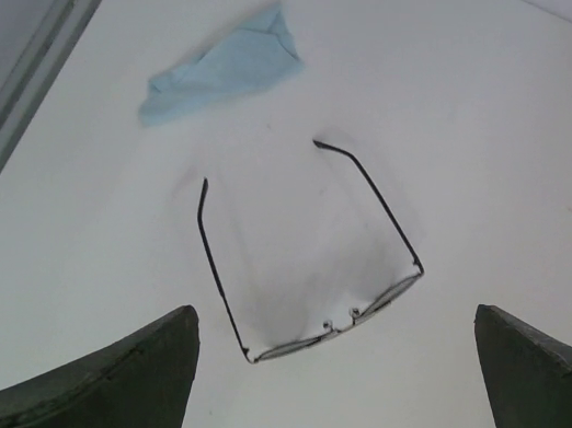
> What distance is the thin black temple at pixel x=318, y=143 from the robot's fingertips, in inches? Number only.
10.9
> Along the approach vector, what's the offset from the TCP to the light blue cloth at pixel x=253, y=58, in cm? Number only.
30.4
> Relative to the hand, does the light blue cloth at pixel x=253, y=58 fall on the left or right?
left
